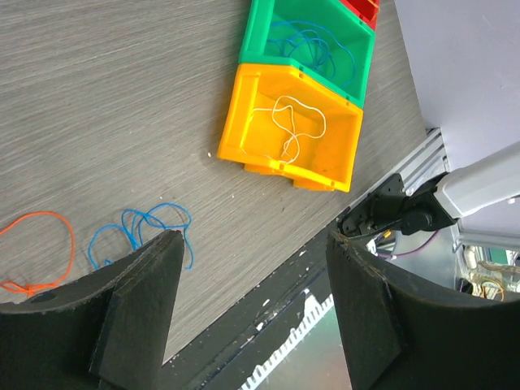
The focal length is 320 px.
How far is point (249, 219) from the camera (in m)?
0.435
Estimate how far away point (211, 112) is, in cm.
39.8
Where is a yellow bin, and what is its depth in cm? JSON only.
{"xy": [311, 145], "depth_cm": 49.0}
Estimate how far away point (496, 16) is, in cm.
56.7
